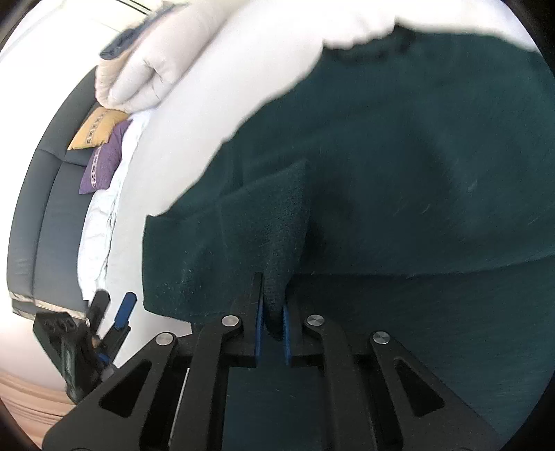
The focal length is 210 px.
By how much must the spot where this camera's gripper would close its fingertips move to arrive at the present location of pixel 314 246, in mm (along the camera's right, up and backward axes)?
(29, 24, -24)

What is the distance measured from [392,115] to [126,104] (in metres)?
1.274

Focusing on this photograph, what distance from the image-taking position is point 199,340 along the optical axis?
0.064 metres

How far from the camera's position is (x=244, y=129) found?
0.806ft

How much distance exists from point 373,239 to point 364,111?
0.373ft

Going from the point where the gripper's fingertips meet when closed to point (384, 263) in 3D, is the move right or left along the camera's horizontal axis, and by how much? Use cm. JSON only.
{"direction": "right", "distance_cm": 7.0}

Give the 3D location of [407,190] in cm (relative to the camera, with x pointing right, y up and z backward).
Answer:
(9.3, 2.7, -12.7)

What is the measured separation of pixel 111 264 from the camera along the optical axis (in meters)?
0.604

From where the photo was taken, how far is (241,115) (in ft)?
0.951

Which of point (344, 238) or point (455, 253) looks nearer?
point (455, 253)

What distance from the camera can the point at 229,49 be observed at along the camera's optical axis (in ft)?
1.544

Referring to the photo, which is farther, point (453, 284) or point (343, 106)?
point (343, 106)

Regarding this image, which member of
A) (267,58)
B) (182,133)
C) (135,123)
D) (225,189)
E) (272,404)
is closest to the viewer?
(272,404)

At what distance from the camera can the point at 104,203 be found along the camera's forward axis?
2.463 feet

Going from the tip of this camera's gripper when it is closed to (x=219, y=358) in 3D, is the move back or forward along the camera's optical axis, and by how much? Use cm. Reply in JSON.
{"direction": "back", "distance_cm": 7.2}

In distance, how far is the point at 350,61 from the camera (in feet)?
0.575

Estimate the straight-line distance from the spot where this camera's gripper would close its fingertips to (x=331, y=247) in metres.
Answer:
0.049

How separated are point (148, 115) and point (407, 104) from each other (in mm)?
1122

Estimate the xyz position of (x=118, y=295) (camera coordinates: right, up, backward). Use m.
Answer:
(-0.442, -0.189, -0.482)

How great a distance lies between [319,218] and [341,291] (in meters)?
0.055

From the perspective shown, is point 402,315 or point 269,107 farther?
point 269,107

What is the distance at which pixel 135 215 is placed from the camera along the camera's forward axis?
1.610 feet

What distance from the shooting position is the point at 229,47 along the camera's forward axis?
478 mm

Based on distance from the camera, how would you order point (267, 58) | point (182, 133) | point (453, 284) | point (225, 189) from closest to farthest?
1. point (453, 284)
2. point (225, 189)
3. point (267, 58)
4. point (182, 133)

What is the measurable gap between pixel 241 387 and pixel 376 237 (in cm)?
17.3

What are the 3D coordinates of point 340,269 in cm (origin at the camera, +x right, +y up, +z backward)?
(4.6, -2.7, -14.1)

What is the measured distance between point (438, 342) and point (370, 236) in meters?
0.087
